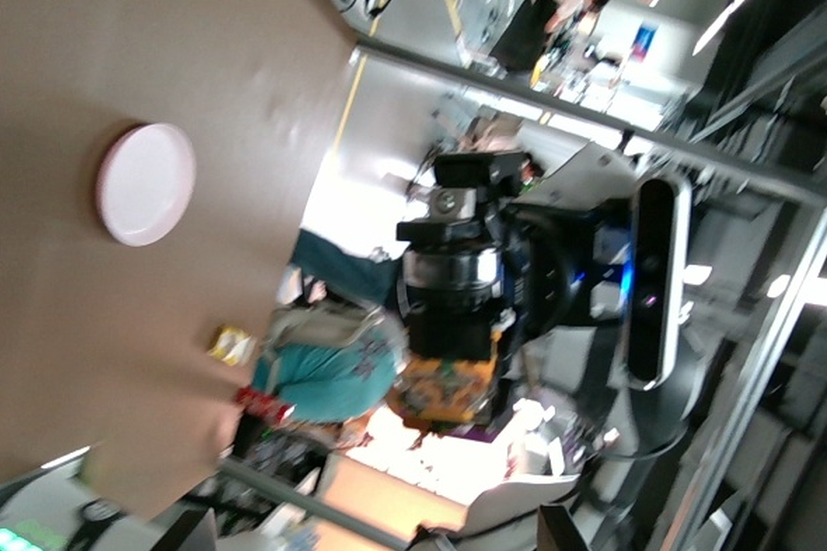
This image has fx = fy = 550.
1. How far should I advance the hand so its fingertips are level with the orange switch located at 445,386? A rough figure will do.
Looks like 14 cm.
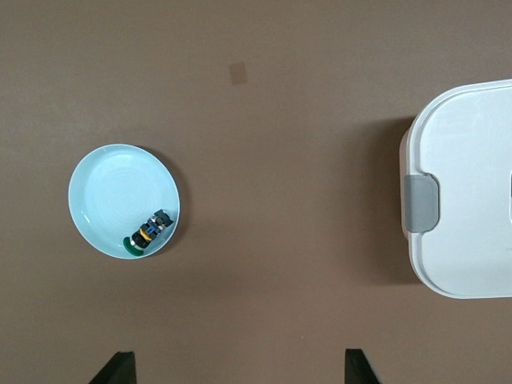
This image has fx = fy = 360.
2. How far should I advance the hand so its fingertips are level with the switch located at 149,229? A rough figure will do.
Looks like 38 cm.
